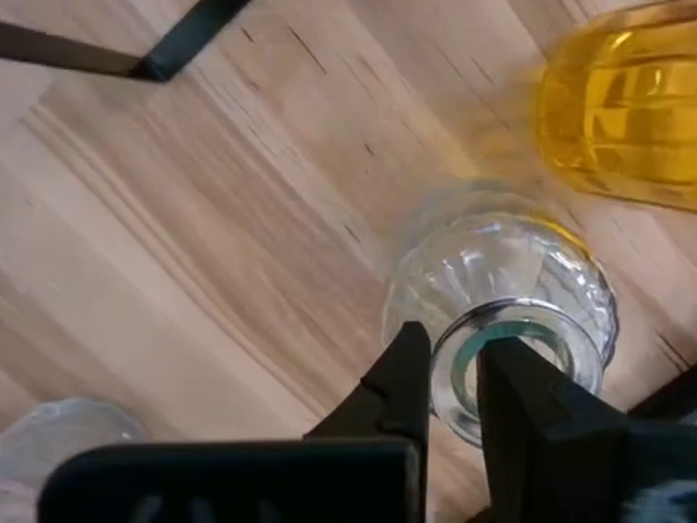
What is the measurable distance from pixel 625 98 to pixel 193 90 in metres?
0.143

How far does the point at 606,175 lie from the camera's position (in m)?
0.128

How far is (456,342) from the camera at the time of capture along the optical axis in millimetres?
108

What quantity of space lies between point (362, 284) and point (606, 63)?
0.117m

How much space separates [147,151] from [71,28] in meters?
0.046

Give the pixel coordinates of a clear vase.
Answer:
(503,320)

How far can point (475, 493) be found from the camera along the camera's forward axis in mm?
225

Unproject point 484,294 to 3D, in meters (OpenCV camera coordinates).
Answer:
(0.034, 0.008, 0.115)

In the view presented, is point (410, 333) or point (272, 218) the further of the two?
point (272, 218)

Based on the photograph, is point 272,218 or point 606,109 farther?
point 272,218

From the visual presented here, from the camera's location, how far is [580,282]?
0.378 feet

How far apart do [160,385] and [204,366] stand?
0.022m

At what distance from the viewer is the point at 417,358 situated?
0.085m

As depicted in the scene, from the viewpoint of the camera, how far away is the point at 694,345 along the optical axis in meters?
0.194

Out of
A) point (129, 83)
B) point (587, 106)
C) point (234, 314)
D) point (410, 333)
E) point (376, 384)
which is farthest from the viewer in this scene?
point (234, 314)

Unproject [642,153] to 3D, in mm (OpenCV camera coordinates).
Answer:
(70, -26, 106)

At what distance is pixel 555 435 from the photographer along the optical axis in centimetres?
5.8

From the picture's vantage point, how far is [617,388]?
20.3 cm
